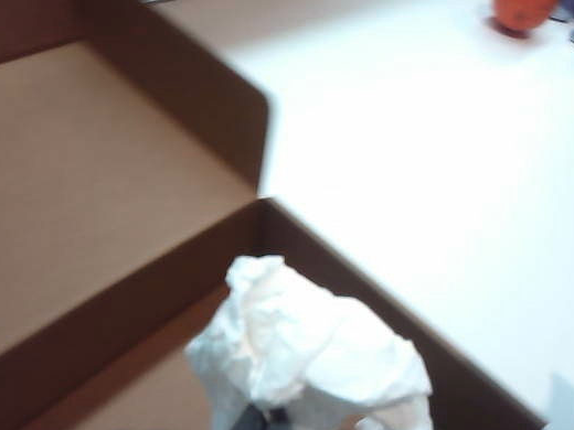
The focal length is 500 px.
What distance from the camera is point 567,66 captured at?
1.930 feet

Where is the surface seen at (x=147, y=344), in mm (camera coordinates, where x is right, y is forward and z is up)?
(-76, 279, -71)

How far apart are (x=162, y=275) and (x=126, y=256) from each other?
0.021m

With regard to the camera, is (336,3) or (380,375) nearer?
(380,375)

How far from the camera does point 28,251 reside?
240mm

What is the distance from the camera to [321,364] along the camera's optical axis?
9.4 cm

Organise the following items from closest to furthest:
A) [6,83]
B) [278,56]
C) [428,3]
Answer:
[6,83] < [278,56] < [428,3]

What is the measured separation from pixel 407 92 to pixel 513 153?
0.117 m

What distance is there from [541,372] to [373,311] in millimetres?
131

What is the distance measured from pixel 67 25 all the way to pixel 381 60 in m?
0.305

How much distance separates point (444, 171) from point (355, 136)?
0.082 meters

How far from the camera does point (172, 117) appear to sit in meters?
0.317

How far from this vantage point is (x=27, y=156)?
278 millimetres

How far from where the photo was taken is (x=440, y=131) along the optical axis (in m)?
0.459

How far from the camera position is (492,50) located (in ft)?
1.909

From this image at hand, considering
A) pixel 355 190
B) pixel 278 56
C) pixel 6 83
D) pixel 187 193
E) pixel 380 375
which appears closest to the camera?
pixel 380 375

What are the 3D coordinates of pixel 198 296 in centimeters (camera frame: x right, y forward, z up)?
(-5.2, 29.8, -4.8)

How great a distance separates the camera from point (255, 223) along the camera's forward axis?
0.977ft

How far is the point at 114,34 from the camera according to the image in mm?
325

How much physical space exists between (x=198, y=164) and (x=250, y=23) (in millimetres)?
284

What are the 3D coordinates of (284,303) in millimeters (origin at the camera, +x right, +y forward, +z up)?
(-1, 100, -18)

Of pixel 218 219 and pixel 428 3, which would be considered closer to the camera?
pixel 218 219

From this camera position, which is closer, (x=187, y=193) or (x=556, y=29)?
(x=187, y=193)
